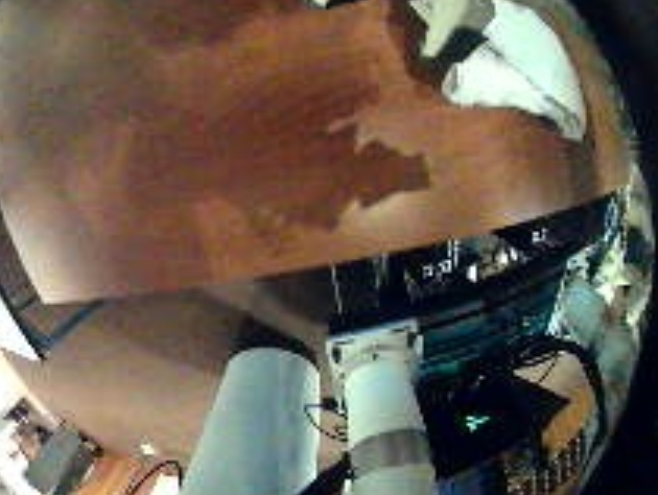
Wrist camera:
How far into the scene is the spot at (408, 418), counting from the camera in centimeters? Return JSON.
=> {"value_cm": 24.0}
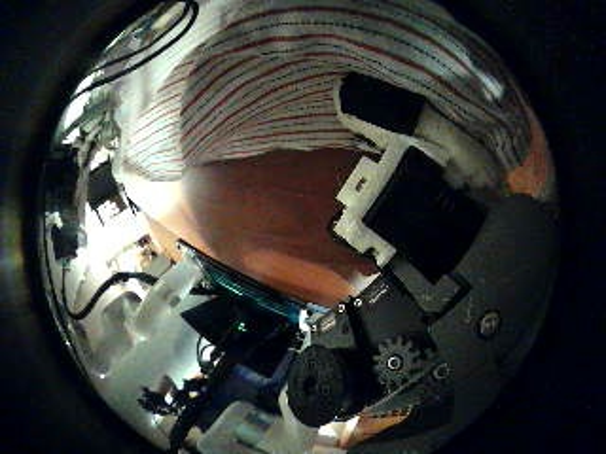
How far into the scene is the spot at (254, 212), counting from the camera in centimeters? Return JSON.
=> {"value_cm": 10.4}
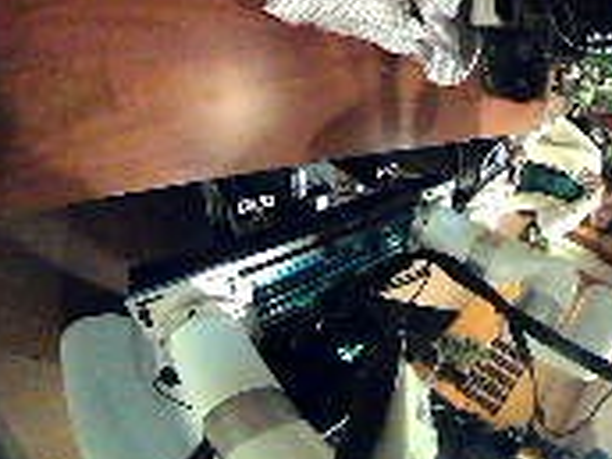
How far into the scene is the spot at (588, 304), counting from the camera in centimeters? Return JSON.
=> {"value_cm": 27.3}
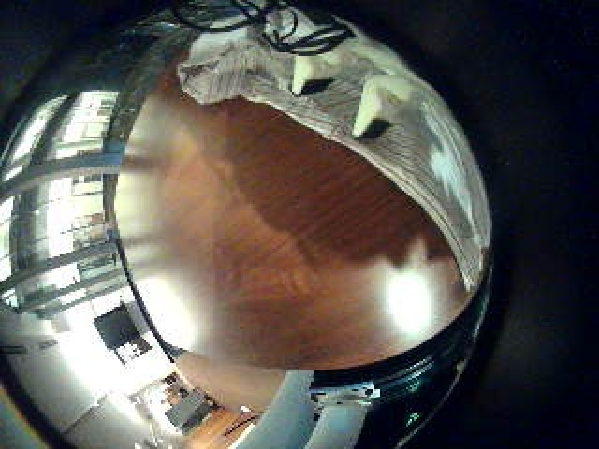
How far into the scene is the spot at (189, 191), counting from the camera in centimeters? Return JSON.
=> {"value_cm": 14.9}
